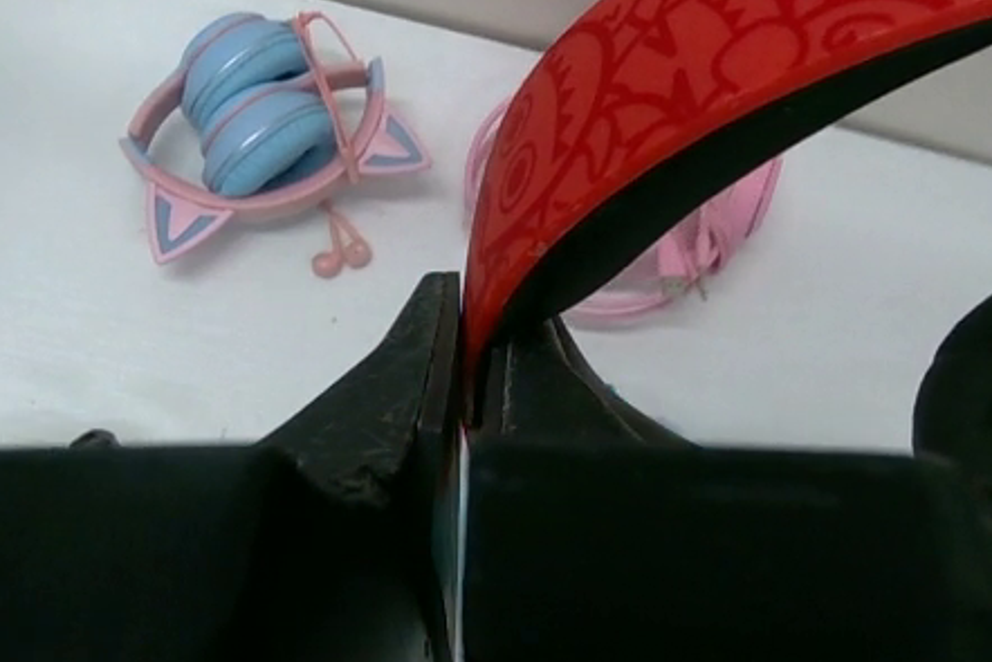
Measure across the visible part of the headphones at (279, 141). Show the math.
Physical size ≈ 17.9 cm
Endpoints: (128, 127), (427, 155)
Size in the image = √((427 - 128)² + (155 - 127)²) = 300 px
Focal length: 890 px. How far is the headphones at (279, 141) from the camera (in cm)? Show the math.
Depth = focal length · physical size / size in the image = 890 · 17.9 / 300 = 53.1 cm
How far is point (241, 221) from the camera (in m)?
0.531
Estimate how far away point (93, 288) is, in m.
0.521
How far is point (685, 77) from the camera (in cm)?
9.2
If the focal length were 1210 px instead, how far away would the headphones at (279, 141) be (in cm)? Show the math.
Depth = focal length · physical size / size in the image = 1210 · 17.9 / 300 = 72.2 cm
